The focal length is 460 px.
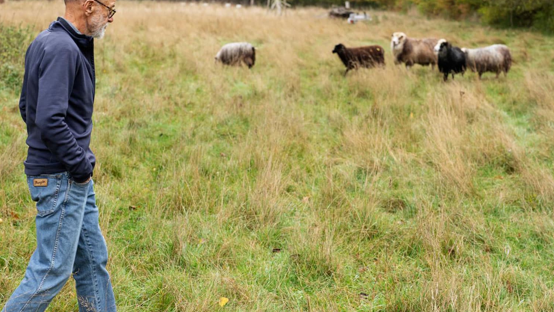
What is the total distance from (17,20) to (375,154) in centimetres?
1331

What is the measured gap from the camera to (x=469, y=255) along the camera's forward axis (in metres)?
3.82

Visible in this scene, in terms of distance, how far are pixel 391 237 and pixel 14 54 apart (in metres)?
9.11

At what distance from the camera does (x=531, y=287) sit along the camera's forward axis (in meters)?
3.39

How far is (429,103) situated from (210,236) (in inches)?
225

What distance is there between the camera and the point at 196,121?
7.45 meters

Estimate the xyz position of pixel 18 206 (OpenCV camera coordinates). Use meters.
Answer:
(-2.43, 0.47, 4.30)

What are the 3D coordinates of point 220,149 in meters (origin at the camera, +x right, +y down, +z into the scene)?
(-0.77, -0.09, 6.26)

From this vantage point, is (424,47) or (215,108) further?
(424,47)

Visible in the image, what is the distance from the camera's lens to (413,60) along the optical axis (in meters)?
12.9

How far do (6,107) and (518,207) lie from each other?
7.40m

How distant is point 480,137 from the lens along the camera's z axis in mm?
6420

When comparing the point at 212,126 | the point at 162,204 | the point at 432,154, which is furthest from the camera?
the point at 212,126

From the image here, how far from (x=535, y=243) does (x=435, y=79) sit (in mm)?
7947

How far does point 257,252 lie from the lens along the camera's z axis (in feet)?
12.6

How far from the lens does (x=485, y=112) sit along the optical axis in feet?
26.2

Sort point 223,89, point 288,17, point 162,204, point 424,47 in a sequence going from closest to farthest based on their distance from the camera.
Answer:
1. point 162,204
2. point 223,89
3. point 424,47
4. point 288,17

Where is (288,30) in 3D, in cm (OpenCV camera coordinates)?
(48, -521, 1918)

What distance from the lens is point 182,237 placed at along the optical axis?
12.5 feet

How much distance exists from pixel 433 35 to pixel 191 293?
780 inches

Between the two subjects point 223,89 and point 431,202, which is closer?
point 431,202

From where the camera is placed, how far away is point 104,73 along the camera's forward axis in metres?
10.4

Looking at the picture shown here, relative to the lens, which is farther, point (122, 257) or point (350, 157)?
point (350, 157)
